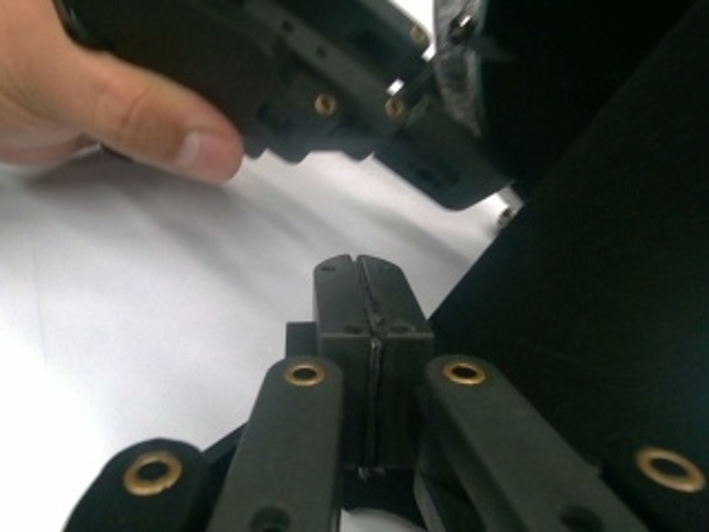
Does this frame include the dark flat panel? Format: JSON Answer: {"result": true}
